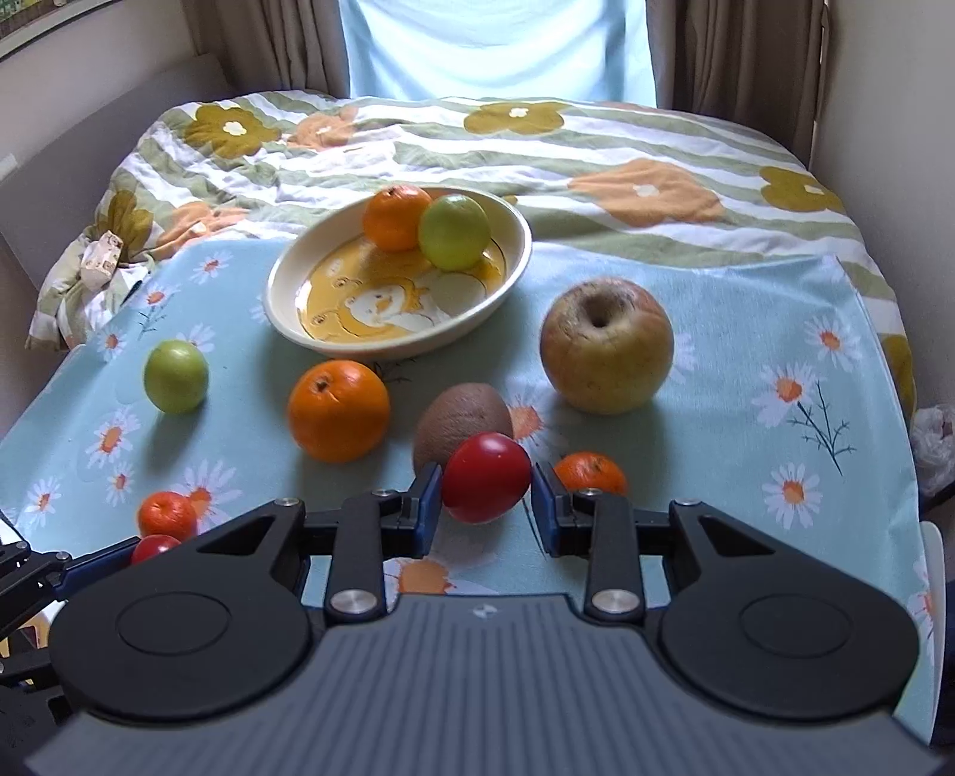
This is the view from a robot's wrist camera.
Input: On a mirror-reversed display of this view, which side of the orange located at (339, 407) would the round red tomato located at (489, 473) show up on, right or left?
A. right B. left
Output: B
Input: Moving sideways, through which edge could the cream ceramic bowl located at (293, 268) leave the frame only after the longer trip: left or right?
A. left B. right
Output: B
